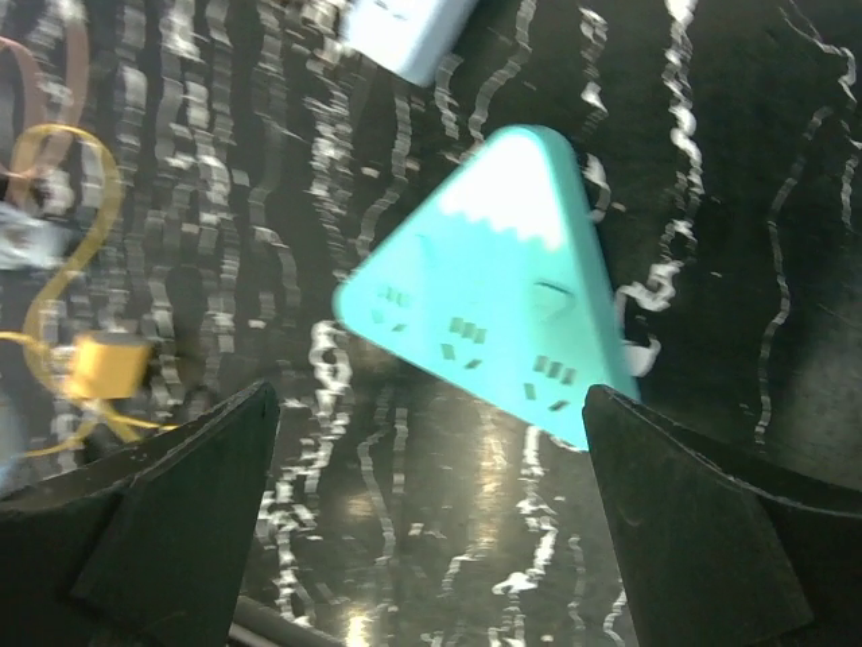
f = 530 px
When the teal triangular socket block at (x=486, y=290) is moved over to the yellow block at (x=109, y=360), does it end up farther from the camera or closer to it?
A. closer
B. farther
B
Quick one: is the yellow block at (x=109, y=360) right or left of the gripper in the frame?
A. right
B. left
B
Does the teal triangular socket block at (x=486, y=290) have to be shifted right or left in the frame to come in line with the gripper?
A. right
B. left
B
